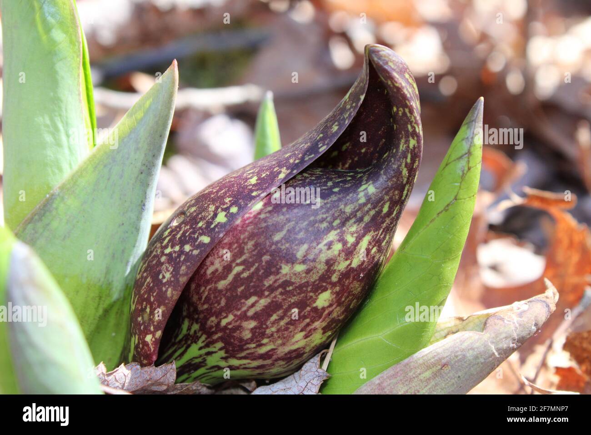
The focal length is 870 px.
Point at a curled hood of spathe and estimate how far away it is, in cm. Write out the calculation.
Location: (283, 250)
Opposite edges: (148, 364), (418, 94)
Size in the image = sqrt((418 - 148)**2 + (364 - 94)**2) = 382 px
True size ~ 10.9 cm
Distance = focal length * true size / size in the image = 870 * 10.9 / 382 = 24.8 cm
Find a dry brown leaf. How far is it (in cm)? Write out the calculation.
Location: (147, 380)
Opposite edges: (96, 373), (212, 389)
Size in the image = sqrt((212 - 96)**2 + (389 - 373)**2) = 117 px
True size ~ 3.4 cm
Distance = focal length * true size / size in the image = 870 * 3.4 / 117 = 25.3 cm
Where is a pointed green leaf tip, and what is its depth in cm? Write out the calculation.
Location: (106, 220)
Opposite edges: (94, 359), (175, 61)
Size in the image = sqrt((175 - 94)**2 + (359 - 61)**2) = 309 px
True size ~ 9.1 cm
Distance = focal length * true size / size in the image = 870 * 9.1 / 309 = 25.6 cm
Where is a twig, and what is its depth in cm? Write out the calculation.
Location: (330, 353)
Opposite edges: (323, 370), (337, 332)
Size in the image = sqrt((337 - 323)**2 + (370 - 332)**2) = 40 px
True size ~ 1.2 cm
Distance = focal length * true size / size in the image = 870 * 1.2 / 40 = 26.1 cm
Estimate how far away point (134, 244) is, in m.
0.265
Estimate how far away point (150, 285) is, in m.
0.254
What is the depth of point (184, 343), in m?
0.265
